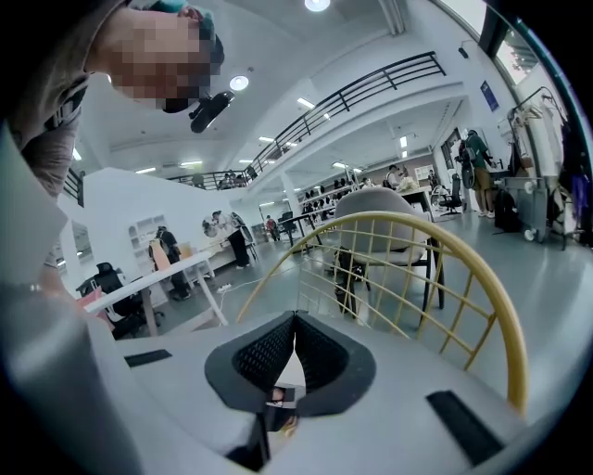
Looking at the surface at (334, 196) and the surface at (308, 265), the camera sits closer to the surface at (308, 265).
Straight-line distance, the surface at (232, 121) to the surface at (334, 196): 5.18 m.
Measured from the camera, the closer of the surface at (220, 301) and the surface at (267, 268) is the surface at (220, 301).
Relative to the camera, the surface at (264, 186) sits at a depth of 5.18 m.
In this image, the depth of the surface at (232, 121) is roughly 4.34 m.
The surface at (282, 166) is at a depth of 4.27 m.
